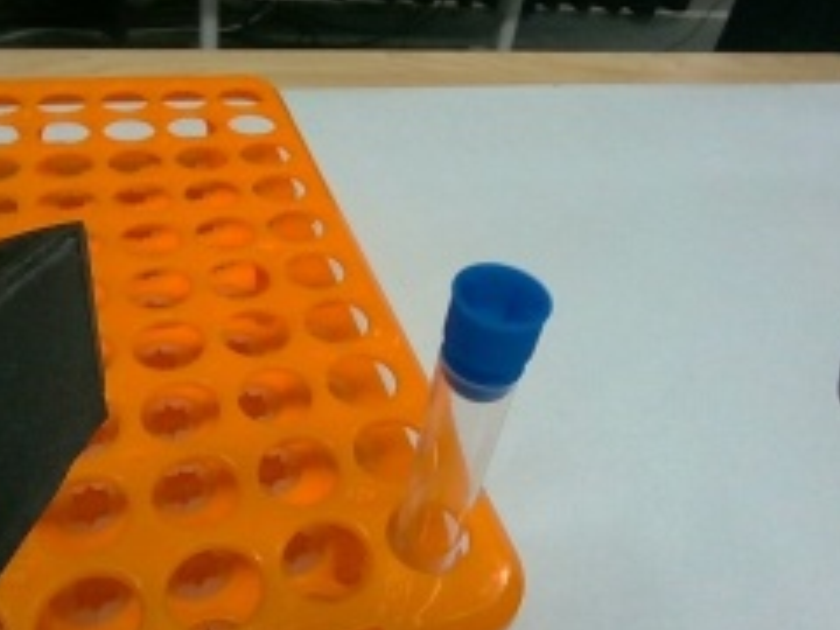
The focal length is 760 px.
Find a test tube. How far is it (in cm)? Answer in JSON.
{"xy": [498, 309], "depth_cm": 12.3}
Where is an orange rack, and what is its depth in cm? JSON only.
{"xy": [204, 540], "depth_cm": 15.3}
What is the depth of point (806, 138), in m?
0.490
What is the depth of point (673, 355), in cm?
29.6
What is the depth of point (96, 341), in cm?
8.3
